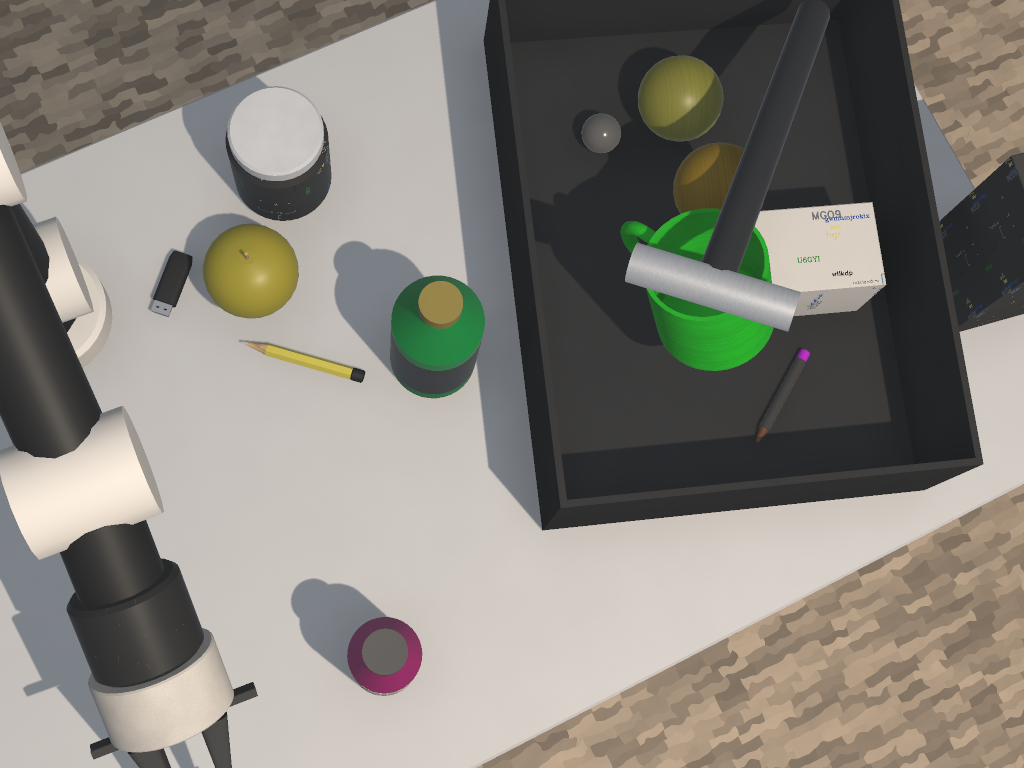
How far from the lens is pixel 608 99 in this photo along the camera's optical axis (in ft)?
4.054

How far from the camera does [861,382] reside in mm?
1201

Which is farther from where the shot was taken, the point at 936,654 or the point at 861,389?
the point at 936,654

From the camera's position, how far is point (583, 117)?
123.0cm

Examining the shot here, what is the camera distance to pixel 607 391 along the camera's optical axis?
1.182 meters

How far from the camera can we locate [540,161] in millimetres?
1219

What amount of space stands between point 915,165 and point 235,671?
2.039ft

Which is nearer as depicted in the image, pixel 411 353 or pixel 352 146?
pixel 411 353

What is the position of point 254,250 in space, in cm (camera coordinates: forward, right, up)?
(111.9, -18.8, 9.7)

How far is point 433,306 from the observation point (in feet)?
3.376

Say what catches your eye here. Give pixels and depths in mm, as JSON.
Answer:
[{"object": "plug", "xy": [171, 283], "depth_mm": 1165}, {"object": "pen", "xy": [782, 394], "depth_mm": 1185}]

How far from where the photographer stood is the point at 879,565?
196.8 cm

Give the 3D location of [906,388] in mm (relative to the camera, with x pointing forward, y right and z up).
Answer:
(1193, 307, -4)

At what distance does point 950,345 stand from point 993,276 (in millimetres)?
63

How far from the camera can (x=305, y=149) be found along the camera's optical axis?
43.43 inches

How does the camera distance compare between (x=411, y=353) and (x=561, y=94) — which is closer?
(x=411, y=353)

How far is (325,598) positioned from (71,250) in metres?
0.311

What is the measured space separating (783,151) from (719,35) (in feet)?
0.364
